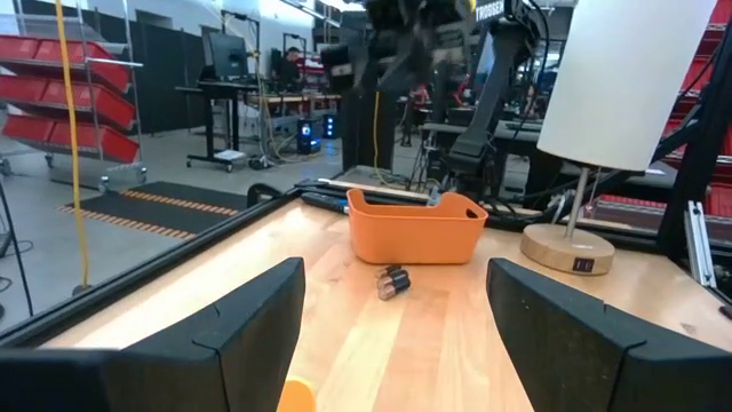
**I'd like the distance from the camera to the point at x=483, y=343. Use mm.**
Roughly 379 millimetres

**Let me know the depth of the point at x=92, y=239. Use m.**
Roughly 2.656 metres

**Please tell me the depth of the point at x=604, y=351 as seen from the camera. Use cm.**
Roughly 6.2 centimetres

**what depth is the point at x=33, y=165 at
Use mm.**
Roughly 4400 millimetres

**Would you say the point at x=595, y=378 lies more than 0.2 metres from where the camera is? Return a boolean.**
False

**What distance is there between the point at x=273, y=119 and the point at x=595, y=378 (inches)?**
Roughly 193.6 inches

